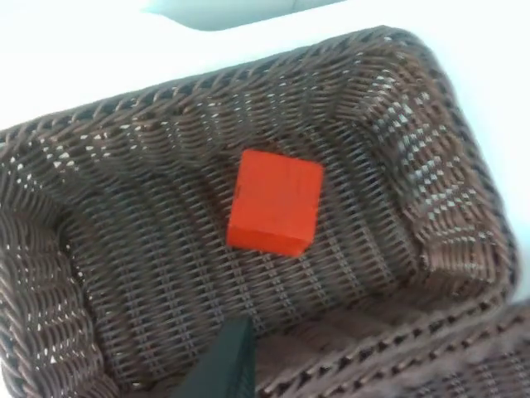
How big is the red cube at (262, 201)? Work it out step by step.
True size ≈ 4.9 cm
Edge pixels: (233, 196), (317, 212)
Apparent size = √((317 − 233)² + (212 − 196)²) = 86 px
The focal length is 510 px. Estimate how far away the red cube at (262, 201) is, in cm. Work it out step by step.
Distance from the camera = focal length × true size / apparent size = 510 × 4.9 / 86 = 29.1 cm
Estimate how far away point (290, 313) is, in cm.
33.1
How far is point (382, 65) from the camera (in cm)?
32.8
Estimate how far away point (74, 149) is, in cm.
28.7
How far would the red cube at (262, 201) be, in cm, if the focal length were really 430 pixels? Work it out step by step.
Distance from the camera = focal length × true size / apparent size = 430 × 4.9 / 86 = 24.5 cm
